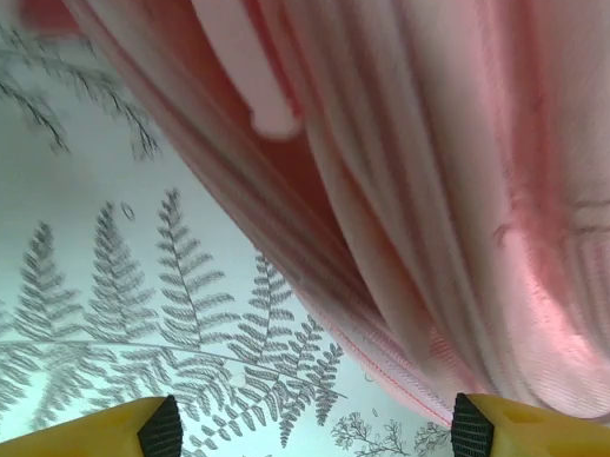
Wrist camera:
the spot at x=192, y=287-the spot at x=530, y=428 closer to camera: The spot at x=530, y=428.
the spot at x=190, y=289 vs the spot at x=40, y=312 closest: The spot at x=40, y=312.
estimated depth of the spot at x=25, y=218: 12.5 cm.
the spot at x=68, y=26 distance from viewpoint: 12.4 cm.
